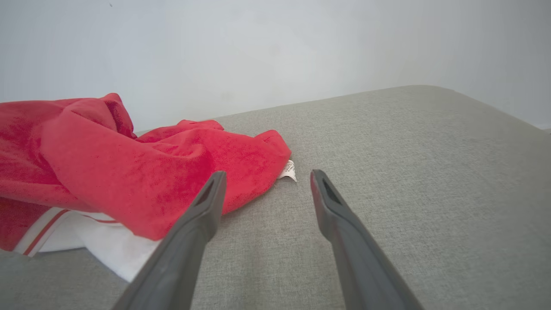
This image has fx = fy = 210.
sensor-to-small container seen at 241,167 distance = Not in the image.
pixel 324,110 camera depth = 36.7 cm.
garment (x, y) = 129,172
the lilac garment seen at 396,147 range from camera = Not visible.
